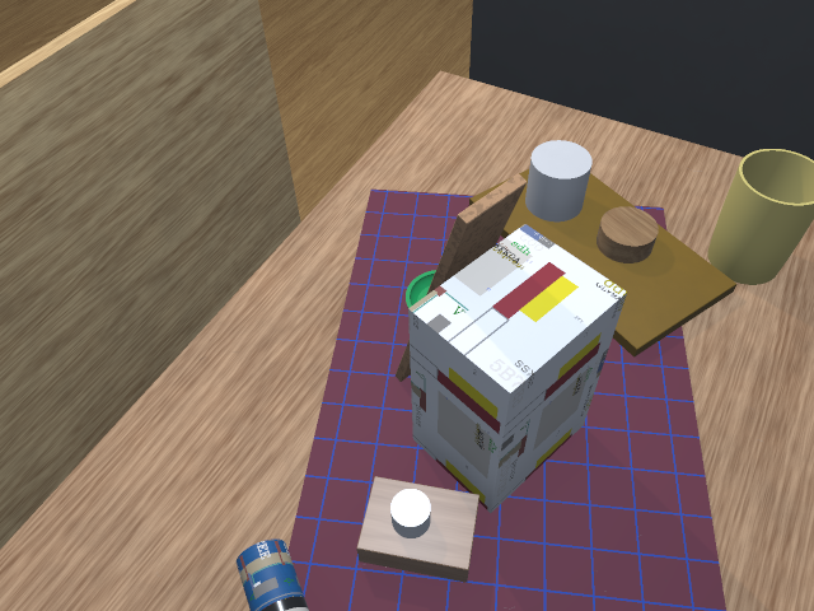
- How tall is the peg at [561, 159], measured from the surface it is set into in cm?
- 5.1 centimeters
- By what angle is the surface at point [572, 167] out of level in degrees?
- 0 deg
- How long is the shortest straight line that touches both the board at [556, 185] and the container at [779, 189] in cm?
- 0.9 centimeters
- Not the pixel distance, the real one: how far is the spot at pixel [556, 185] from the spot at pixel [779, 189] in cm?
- 18.8 centimeters
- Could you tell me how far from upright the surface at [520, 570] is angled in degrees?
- 90 deg
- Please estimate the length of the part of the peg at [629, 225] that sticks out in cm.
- 2.2 centimeters
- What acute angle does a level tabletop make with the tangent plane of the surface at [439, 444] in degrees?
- 90 deg
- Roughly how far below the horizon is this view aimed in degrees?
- 51 deg
